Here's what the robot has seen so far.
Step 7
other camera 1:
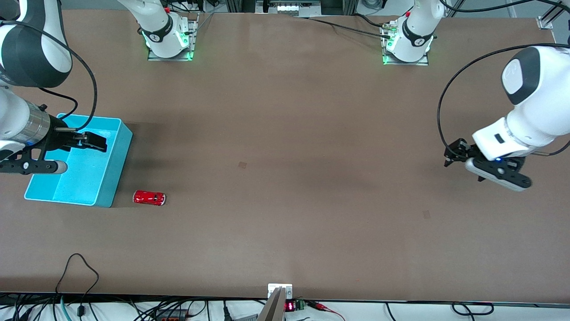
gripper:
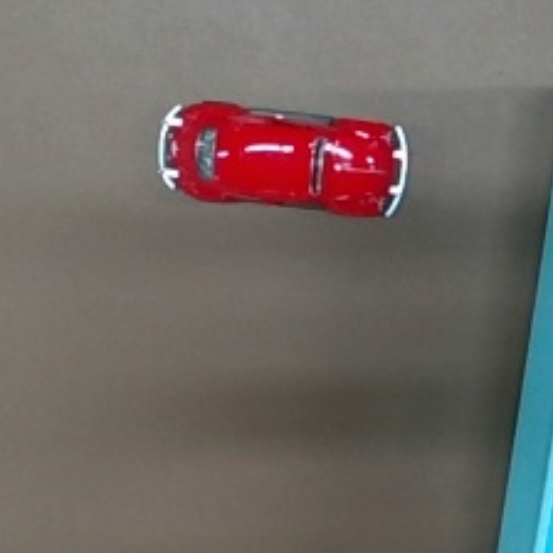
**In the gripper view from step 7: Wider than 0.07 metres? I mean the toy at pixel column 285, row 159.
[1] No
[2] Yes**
1

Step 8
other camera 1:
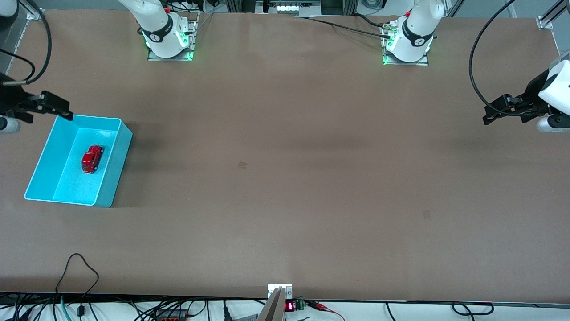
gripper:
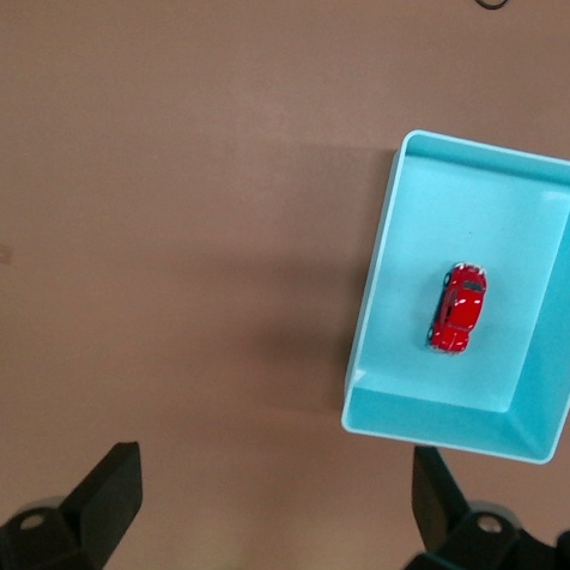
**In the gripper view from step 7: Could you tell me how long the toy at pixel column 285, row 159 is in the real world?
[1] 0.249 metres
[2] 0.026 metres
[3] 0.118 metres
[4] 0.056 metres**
3

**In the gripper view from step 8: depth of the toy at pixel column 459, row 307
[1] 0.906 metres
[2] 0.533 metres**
2

